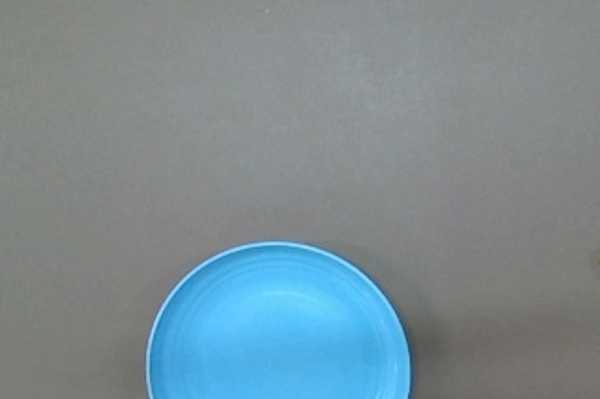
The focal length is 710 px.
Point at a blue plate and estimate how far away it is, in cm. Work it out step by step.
Position in the image: (277, 365)
Opposite edges: (147, 369), (410, 369)
Apparent size = 410 - 147 = 263 px
Real size ≈ 19.6 cm
Distance = focal length * real size / apparent size = 710 * 19.6 / 263 = 52.9 cm
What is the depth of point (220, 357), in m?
0.546
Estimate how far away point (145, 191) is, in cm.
53.2
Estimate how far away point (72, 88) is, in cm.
52.2
